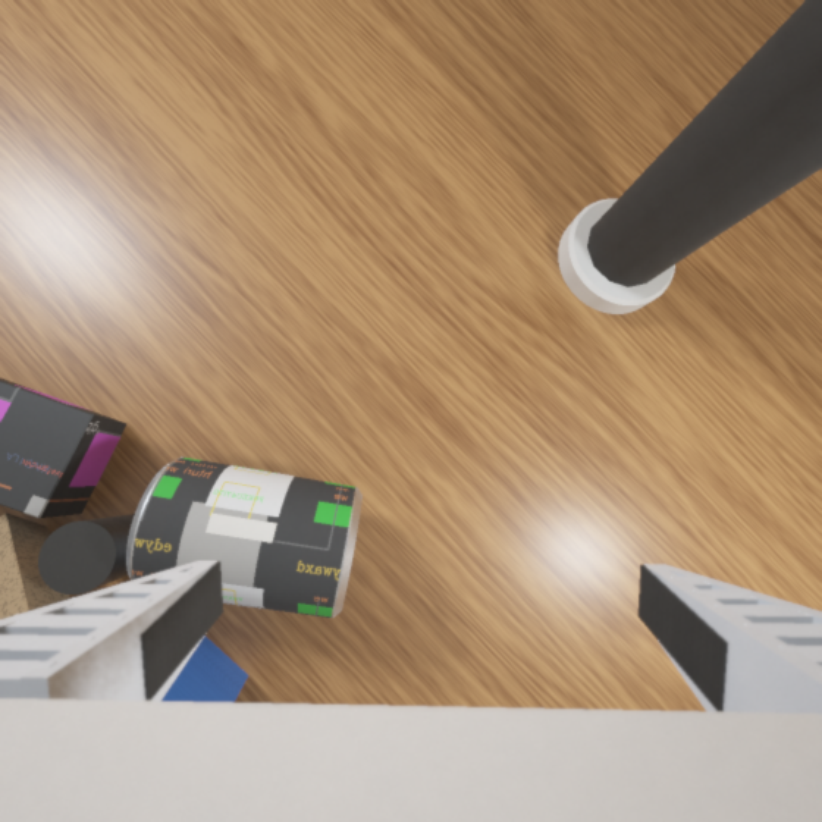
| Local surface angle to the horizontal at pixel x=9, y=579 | 36° |
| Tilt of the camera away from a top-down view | 12° |
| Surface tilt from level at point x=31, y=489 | 0° |
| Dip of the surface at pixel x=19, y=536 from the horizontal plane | 89° |
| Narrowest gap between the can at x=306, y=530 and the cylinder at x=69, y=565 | 0.8 cm |
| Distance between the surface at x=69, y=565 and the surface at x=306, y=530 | 12.0 cm |
